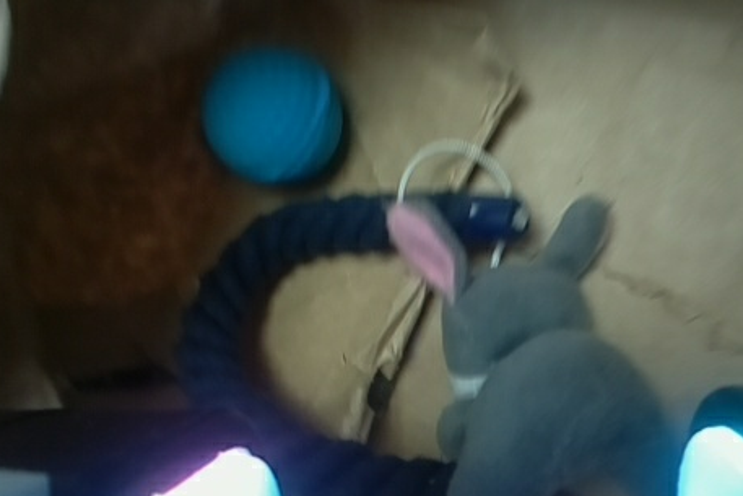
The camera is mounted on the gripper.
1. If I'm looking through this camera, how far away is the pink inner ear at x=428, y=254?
12.9 centimetres
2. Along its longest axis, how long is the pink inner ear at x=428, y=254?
2.4 centimetres
